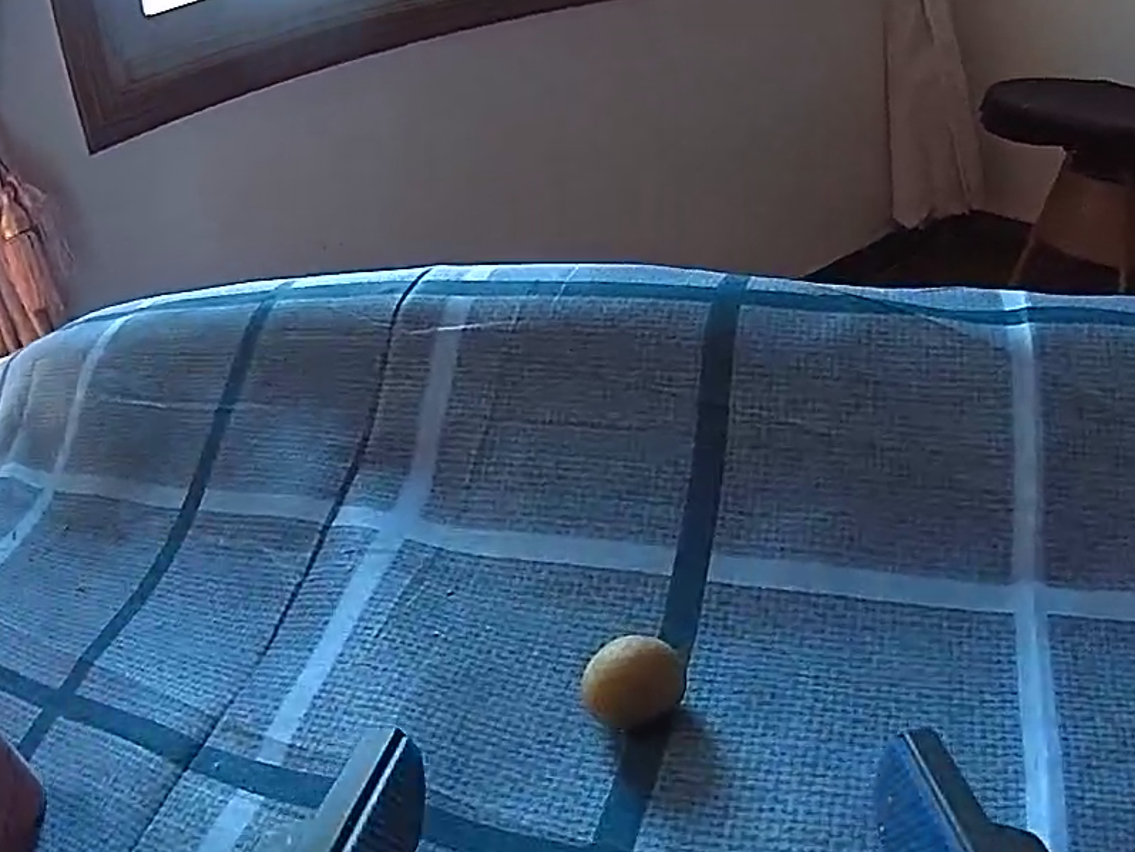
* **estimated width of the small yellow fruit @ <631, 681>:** 27 mm
